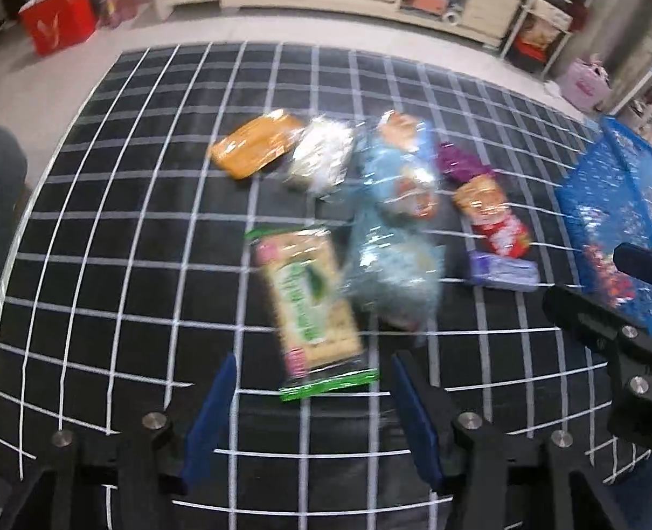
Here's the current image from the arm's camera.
(1) Give me the direct distance from point x=462, y=286 to point x=202, y=11. (Unit: m)
Solution: ~1.663 m
(2) Which object has the greater depth, point x=451, y=303 or point x=202, y=11?
Solution: That's point x=202, y=11.
(3) camera distance: point x=151, y=284 less than point x=520, y=130? True or false?
Solution: true
(4) Now find how far point x=413, y=7 is from point x=451, y=303. (Unit: m)
Solution: Just about 1.566 m.
(5) How far away does point x=413, y=7 sit from the point where this was shot? (Unit: m)
Solution: 1.168 m or so.
(6) closest to cam between point x=516, y=143 and point x=462, y=286?
Solution: The closer one is point x=462, y=286.
